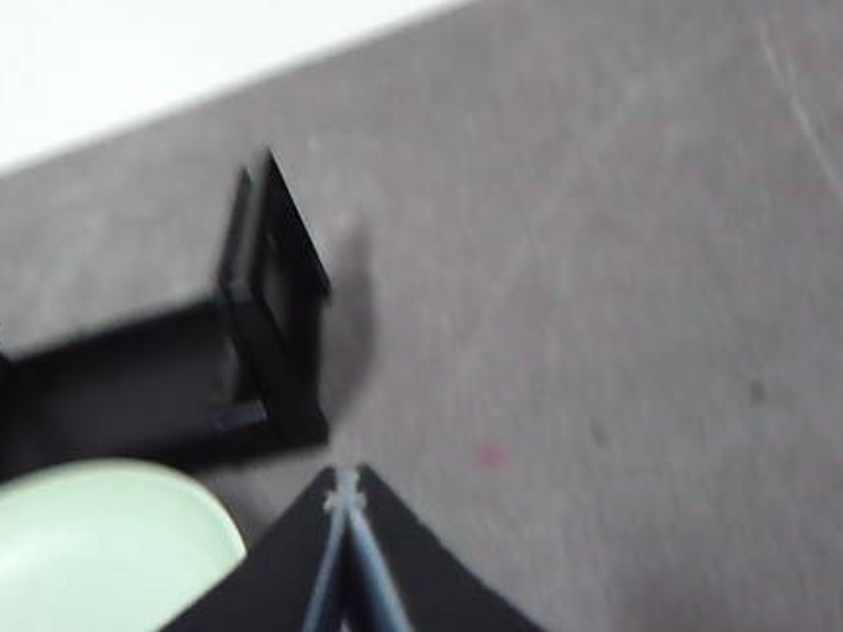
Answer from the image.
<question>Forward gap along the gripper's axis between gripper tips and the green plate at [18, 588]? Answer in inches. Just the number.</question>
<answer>6.7</answer>
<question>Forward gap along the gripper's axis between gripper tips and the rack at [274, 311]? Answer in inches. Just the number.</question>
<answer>8.1</answer>
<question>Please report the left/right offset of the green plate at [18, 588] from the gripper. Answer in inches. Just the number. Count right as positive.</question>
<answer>-5.1</answer>
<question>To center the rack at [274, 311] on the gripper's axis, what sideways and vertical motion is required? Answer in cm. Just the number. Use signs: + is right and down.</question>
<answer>[-2.8, 4.9]</answer>
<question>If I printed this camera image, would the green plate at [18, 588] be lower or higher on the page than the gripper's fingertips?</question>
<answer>lower</answer>
